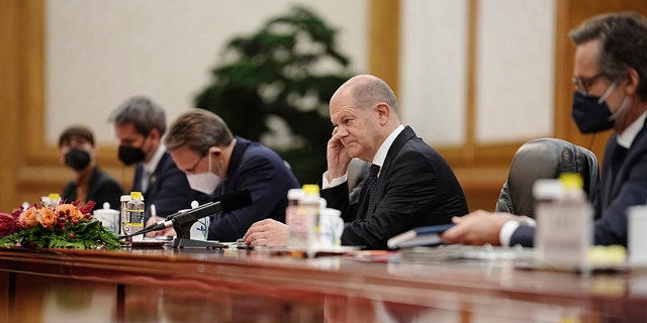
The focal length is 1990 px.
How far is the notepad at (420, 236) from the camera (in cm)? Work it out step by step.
Endpoints: (387, 245), (453, 225)
True size ≈ 18.2 cm
Size in pixels = √((453 - 387)² + (245 - 225)²) = 69 px
Depth = focal length · true size / size in pixels = 1990 · 18.2 / 69 = 524.9 cm
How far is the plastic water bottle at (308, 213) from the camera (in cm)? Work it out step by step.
Endpoints: (310, 184), (310, 251)
True size ≈ 19.1 cm
Size in pixels = 251 - 184 = 67 px
Depth = focal length · true size / size in pixels = 1990 · 19.1 / 67 = 567.3 cm
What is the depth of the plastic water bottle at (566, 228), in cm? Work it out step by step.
Endpoints: (563, 173), (565, 269)
True size ≈ 20.3 cm
Size in pixels = √((565 - 563)² + (269 - 173)²) = 96 px
Depth = focal length · true size / size in pixels = 1990 · 20.3 / 96 = 420.8 cm
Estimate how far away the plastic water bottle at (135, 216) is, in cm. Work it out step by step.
Endpoints: (135, 191), (134, 241)
True size ≈ 21.8 cm
Size in pixels = √((135 - 134)² + (241 - 191)²) = 50 px
Depth = focal length · true size / size in pixels = 1990 · 21.8 / 50 = 867.6 cm
